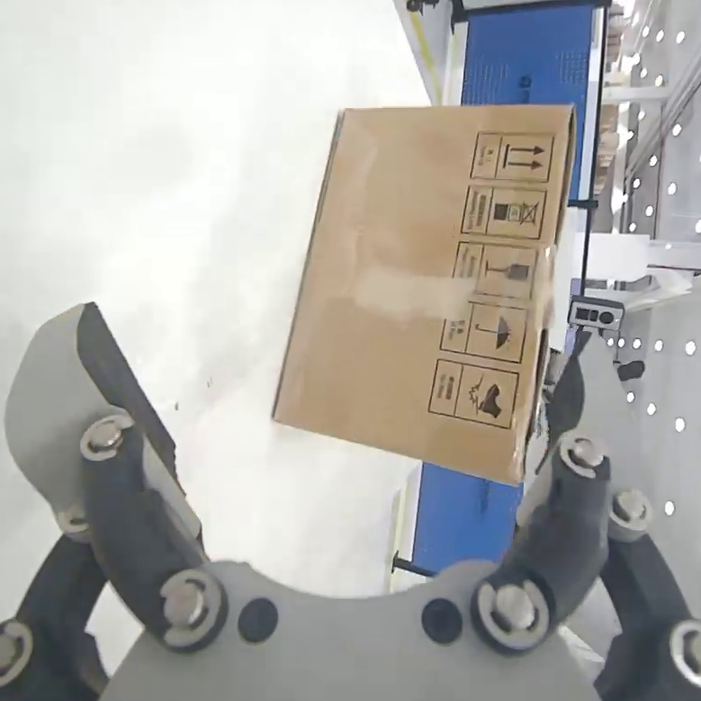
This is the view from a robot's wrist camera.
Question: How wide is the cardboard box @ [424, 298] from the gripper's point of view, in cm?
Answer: About 15.9 cm

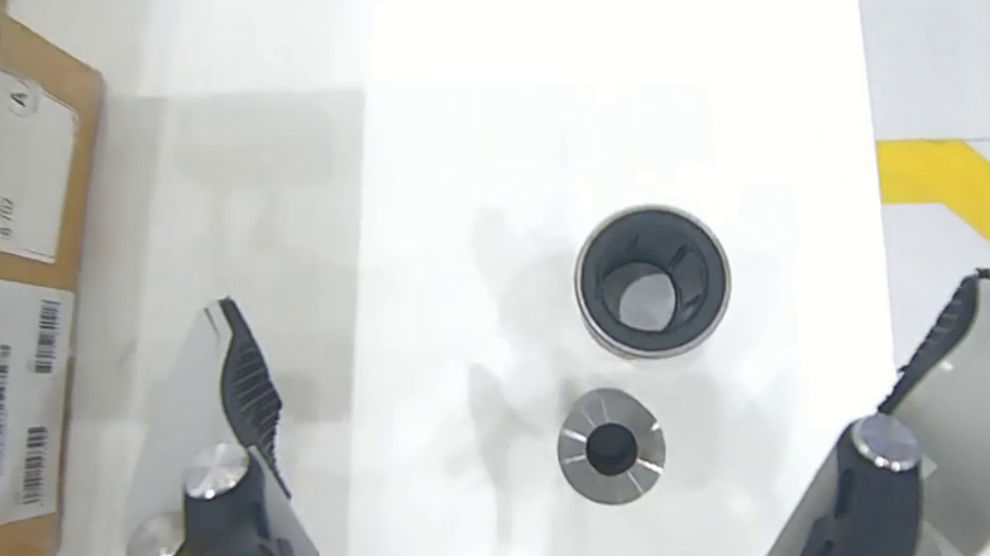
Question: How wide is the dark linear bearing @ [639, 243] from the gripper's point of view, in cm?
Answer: About 5.1 cm

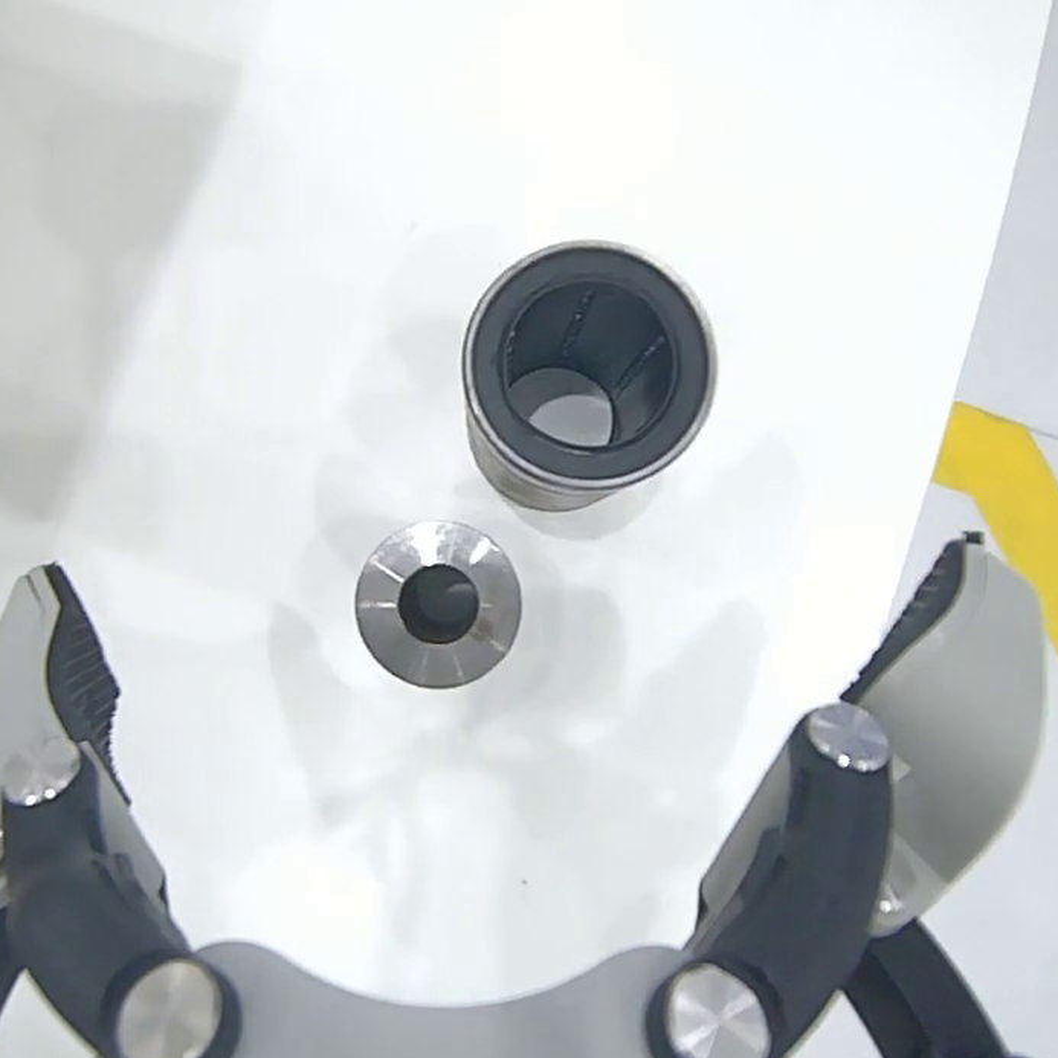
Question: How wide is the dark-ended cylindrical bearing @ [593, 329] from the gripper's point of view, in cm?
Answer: About 5.2 cm

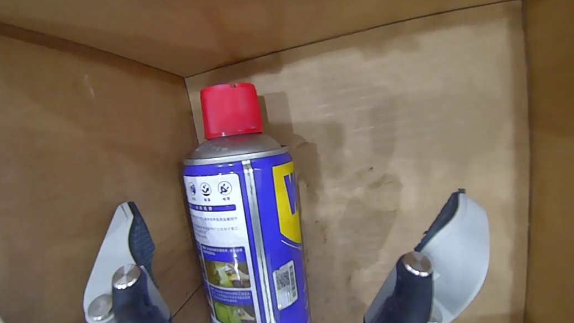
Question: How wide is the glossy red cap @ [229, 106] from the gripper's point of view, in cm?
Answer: About 3.1 cm

